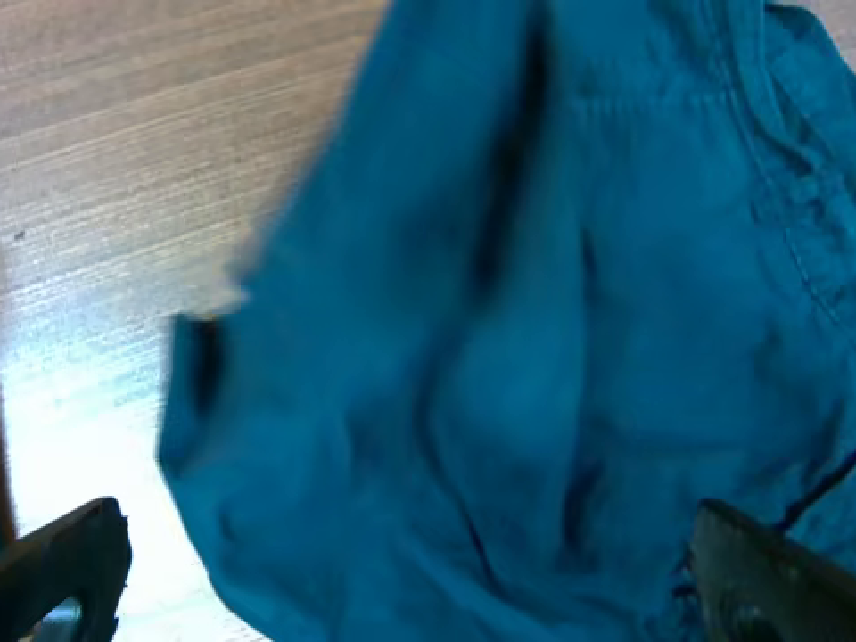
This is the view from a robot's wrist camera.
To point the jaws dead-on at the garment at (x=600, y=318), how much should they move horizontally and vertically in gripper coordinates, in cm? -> 8.7 centimeters to the right, then 4.4 centimeters down
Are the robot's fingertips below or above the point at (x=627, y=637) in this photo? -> above
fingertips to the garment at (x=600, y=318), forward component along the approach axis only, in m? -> 0.171 meters
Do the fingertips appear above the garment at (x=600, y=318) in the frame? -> no
